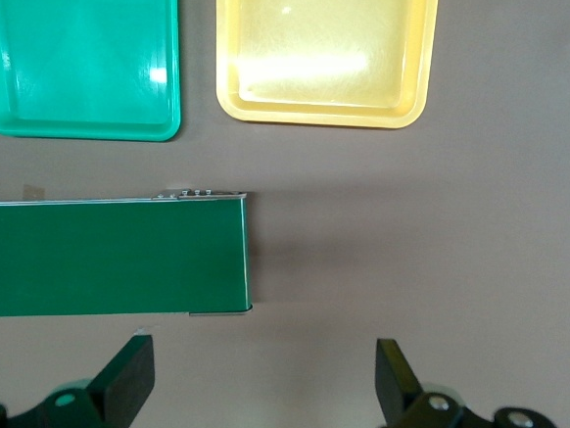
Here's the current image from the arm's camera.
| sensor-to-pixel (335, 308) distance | 0.57 metres |
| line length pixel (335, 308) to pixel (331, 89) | 0.32 metres |
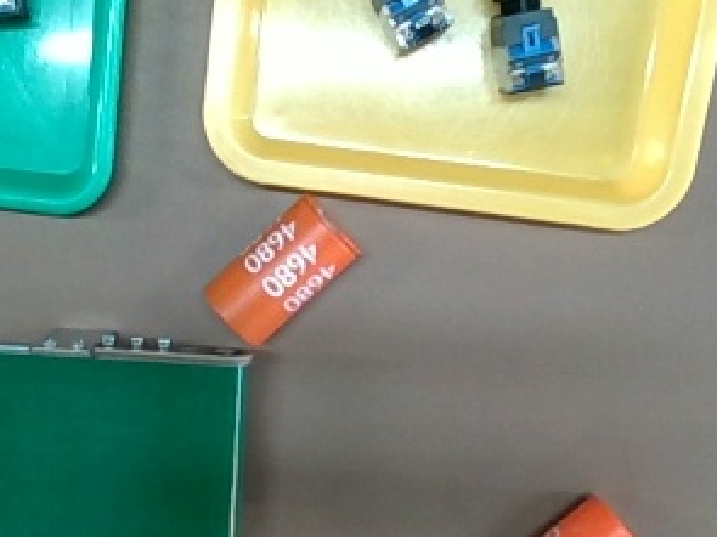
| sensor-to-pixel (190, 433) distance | 0.49 metres |
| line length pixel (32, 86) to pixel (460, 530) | 0.36 metres |
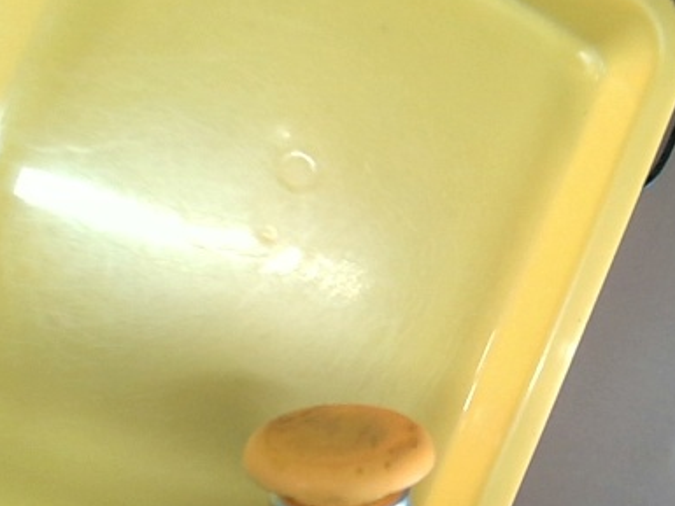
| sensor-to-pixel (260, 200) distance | 0.28 metres |
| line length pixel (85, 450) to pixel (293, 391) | 0.08 metres |
